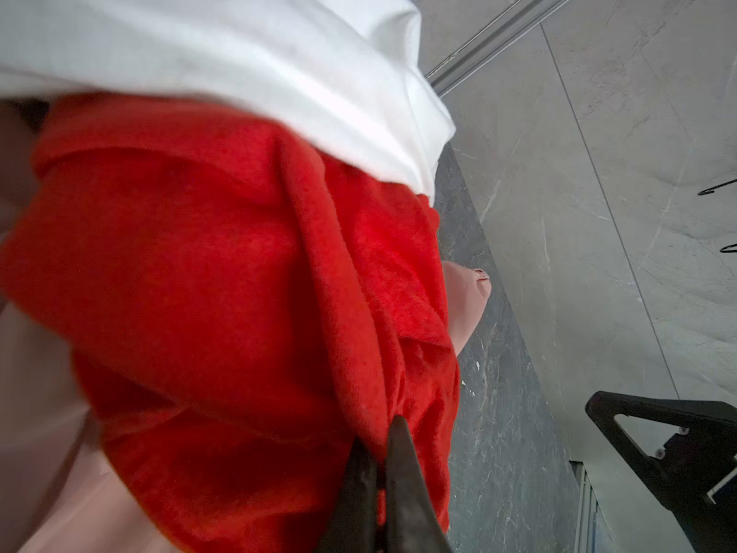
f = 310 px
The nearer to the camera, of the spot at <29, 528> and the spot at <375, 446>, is the spot at <375, 446>.
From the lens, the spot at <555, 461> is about 51 cm away.
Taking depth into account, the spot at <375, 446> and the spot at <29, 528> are 12 cm apart.
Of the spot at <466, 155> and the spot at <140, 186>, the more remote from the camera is the spot at <466, 155>.
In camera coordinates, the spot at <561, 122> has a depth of 47 cm.
